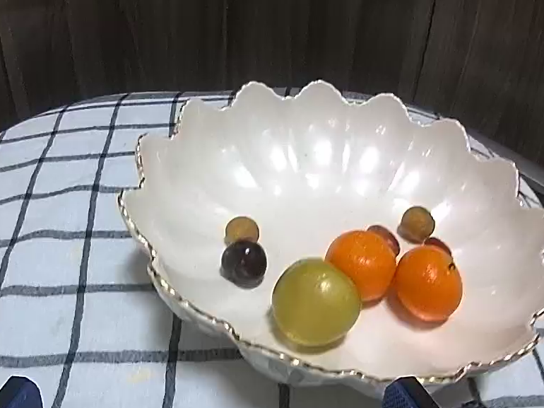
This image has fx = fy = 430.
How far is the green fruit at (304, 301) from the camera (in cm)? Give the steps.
Real size ~ 4.6 cm
Endpoints: (277, 281), (347, 332)
Apparent size = sqrt((347 - 277)**2 + (332 - 281)**2) = 87 px
Depth = focal length * real size / apparent size = 430 * 4.6 / 87 = 22.7 cm
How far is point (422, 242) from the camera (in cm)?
29.4
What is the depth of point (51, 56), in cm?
53.0
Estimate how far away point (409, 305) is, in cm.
23.8
